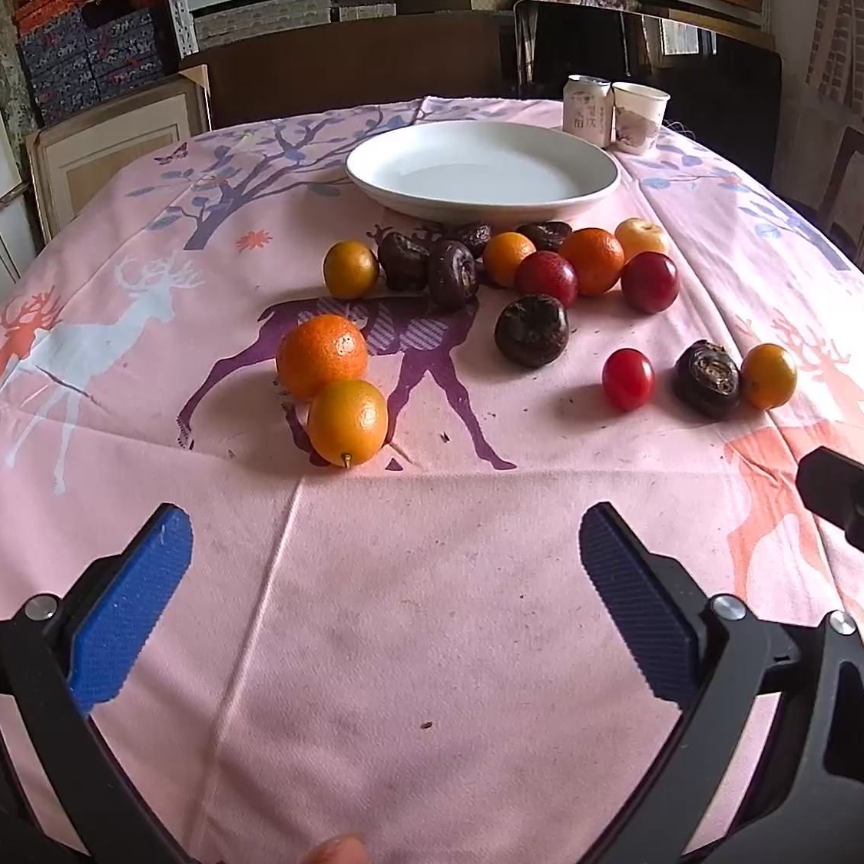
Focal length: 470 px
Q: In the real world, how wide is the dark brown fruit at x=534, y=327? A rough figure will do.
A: It's about 4 cm across.
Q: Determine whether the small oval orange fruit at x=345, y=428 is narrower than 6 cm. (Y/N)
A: Y
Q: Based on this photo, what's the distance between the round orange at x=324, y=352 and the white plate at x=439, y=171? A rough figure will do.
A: Roughly 31 cm in a straight line.
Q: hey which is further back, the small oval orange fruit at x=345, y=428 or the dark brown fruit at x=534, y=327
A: The dark brown fruit, I'd say.
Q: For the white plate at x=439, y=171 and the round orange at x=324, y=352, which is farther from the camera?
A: It's the white plate.
